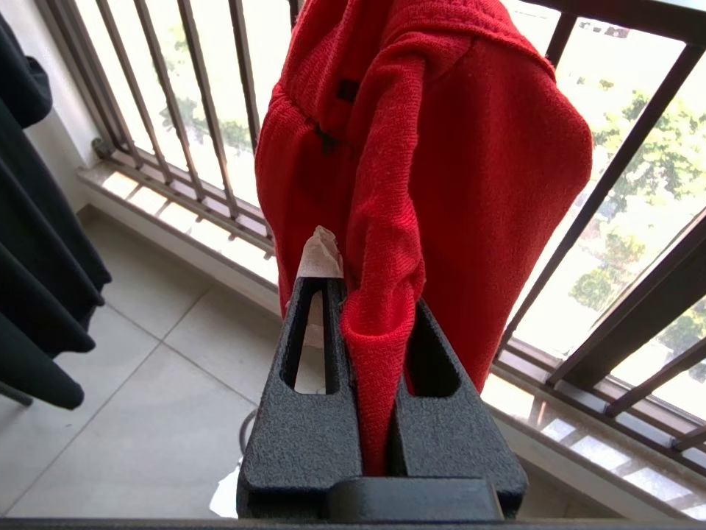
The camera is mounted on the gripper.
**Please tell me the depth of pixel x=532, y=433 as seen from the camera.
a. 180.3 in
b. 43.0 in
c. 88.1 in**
b.

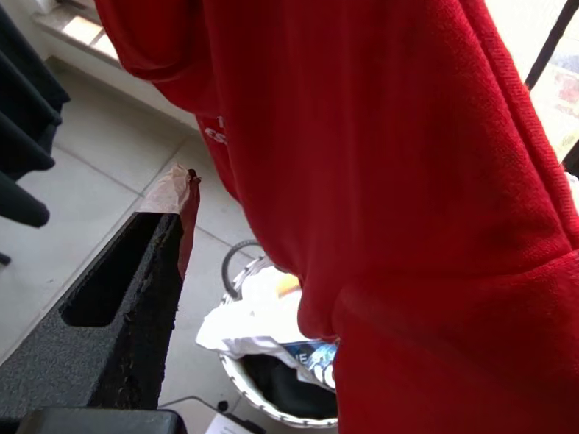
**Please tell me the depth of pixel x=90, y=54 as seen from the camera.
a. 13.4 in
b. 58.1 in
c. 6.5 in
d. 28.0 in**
b.

